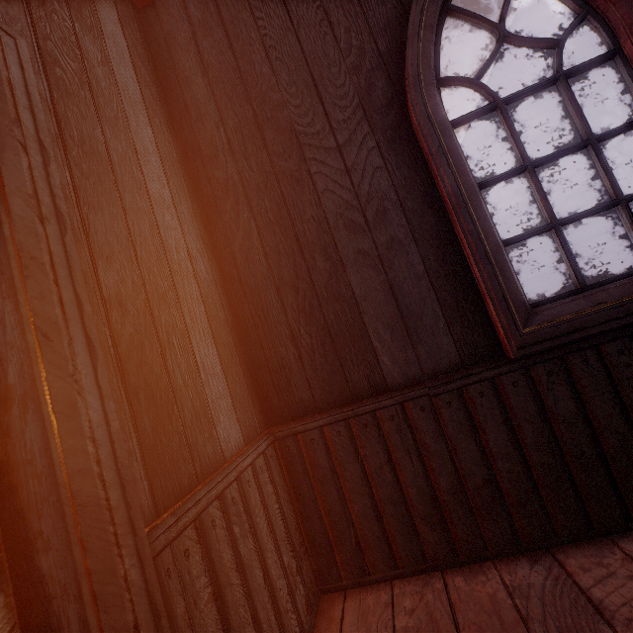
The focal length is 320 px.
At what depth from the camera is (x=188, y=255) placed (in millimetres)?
1612

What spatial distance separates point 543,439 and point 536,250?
539 centimetres

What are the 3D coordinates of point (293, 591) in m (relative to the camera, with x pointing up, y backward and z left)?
(-1.20, -1.38, 0.10)

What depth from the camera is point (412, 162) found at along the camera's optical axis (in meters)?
1.72

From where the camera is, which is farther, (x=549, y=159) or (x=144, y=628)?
(x=549, y=159)

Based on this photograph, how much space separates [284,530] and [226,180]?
1.93 m

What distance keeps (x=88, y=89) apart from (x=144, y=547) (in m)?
1.66

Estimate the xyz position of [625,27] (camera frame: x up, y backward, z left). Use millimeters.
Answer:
(1384, -1515, -1479)

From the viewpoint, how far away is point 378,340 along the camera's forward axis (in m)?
1.69

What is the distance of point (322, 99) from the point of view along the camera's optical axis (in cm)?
184

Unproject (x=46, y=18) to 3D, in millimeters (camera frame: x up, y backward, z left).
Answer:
(1132, -1201, 1023)

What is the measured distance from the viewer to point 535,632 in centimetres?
111

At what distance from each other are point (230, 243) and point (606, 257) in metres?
4.90

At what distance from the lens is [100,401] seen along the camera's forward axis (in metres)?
0.76

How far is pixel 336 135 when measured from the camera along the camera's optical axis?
1.81 meters

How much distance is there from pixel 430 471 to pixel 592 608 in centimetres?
67

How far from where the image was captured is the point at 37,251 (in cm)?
75

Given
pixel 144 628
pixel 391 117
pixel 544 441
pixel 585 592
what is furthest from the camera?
pixel 391 117

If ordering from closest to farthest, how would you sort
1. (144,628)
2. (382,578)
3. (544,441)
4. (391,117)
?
(144,628) < (544,441) < (382,578) < (391,117)

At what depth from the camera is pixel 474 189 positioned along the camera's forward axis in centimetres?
159

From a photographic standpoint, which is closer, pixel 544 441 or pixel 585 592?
pixel 585 592

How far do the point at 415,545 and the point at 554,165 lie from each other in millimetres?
5256

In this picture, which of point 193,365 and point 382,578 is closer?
point 193,365
